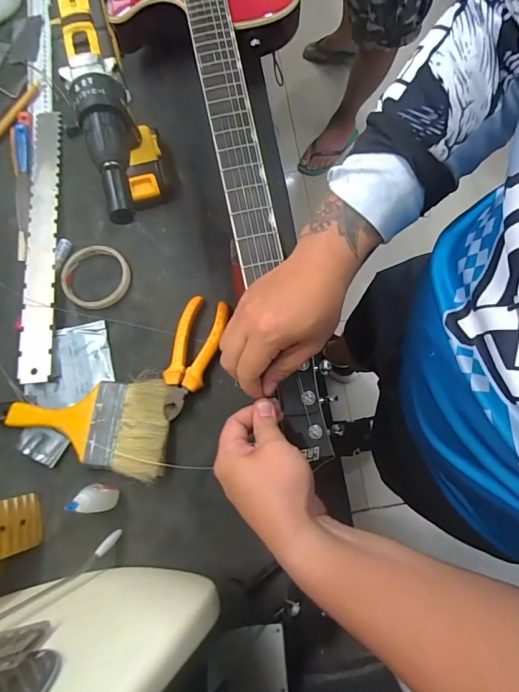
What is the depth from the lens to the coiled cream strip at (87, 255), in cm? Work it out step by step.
Opposite edges: (60, 277), (131, 277)
Real span across the line of sight: about 9.4 cm
Apparent span = 131 - 60 = 71 px
Focal length: about 380 px
Depth = focal length * real span / apparent span = 380 * 9.4 / 71 = 50.3 cm
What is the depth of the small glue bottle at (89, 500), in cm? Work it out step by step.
Opposite edges: (65, 506), (117, 503)
Real span across the line of sight: about 5.5 cm
Apparent span = sqrt((117 - 65)^2 + (506 - 503)^2) = 52 px
Depth = focal length * real span / apparent span = 380 * 5.5 / 52 = 40.2 cm
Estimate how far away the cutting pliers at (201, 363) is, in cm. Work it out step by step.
Opposite edges: (202, 301), (164, 414)
Real span across the line of sight: about 14.5 cm
Apparent span = sqrt((202 - 164)^2 + (414 - 301)^2) = 119 px
Depth = focal length * real span / apparent span = 380 * 14.5 / 119 = 46.3 cm
